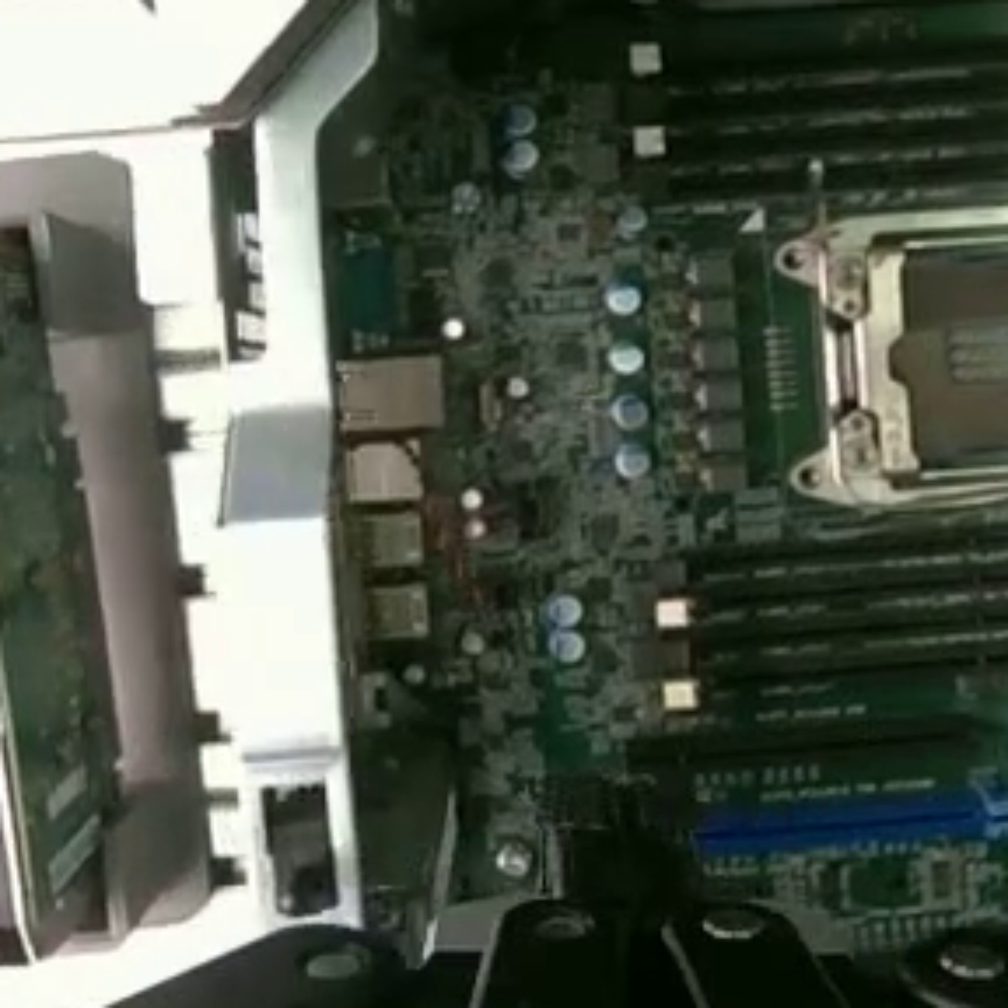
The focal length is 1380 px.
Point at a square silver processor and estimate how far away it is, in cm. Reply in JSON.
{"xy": [978, 327], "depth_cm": 35.2}
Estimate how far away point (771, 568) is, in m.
0.352
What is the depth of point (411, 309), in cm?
35.2
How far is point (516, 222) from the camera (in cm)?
35.3
